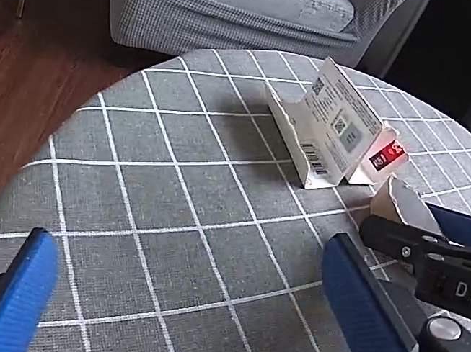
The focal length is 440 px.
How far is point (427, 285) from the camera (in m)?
0.152
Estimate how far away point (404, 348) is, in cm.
7.2
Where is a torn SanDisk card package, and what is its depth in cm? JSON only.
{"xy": [336, 140], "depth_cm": 26.8}
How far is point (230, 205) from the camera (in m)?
0.226
